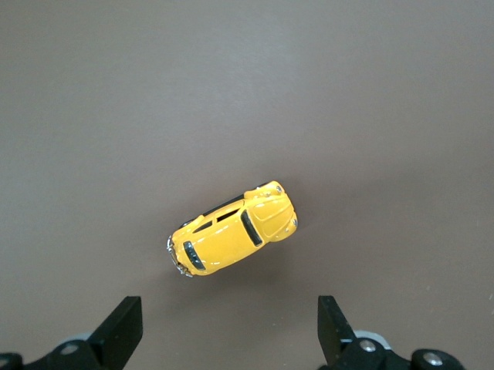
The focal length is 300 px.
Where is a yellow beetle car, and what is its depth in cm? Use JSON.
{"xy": [211, 242], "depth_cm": 22.6}
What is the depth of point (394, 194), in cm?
25.8
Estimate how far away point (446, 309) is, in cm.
27.5
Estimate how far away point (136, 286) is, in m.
0.264
